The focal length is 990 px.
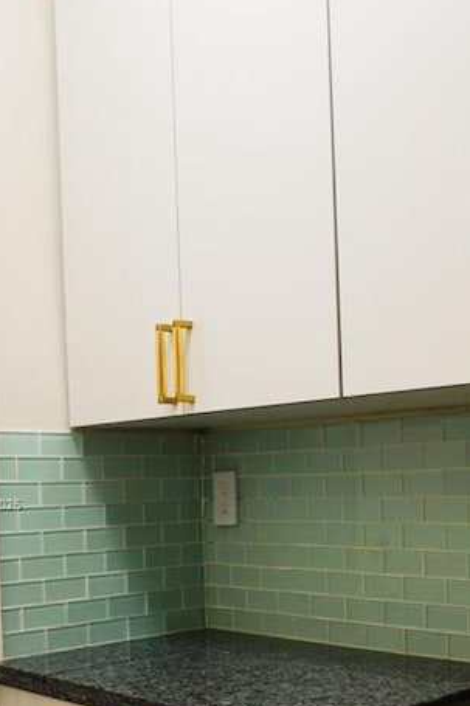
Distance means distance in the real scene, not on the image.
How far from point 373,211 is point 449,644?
33.1 inches

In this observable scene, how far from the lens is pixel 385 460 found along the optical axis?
6.56 feet

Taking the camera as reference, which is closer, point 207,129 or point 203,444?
point 207,129

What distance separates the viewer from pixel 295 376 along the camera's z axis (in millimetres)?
1696

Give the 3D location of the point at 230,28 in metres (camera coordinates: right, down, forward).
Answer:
(0.00, -0.56, 1.87)

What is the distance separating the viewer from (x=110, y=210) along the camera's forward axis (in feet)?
6.96

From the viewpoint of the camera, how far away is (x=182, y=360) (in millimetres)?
1922

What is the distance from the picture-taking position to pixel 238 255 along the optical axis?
182 centimetres

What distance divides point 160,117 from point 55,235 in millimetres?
412

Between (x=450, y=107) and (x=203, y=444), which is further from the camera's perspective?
(x=203, y=444)

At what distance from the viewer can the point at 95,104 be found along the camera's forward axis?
2.17 metres

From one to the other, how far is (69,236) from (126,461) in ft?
1.69

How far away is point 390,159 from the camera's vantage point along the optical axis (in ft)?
5.12

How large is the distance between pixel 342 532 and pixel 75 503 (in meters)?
0.60

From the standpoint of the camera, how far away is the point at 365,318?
1.58 metres

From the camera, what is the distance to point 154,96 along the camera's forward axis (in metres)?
2.02

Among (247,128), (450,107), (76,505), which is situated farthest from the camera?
(76,505)

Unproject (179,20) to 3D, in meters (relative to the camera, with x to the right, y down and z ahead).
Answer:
(-0.10, -0.61, 1.97)

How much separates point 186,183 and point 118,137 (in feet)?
0.82

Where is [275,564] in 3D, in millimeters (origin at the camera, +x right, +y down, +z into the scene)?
(91, 483, 2236)

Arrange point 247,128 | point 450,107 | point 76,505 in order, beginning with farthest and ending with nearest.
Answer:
point 76,505, point 247,128, point 450,107

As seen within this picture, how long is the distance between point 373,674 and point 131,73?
1.25 meters
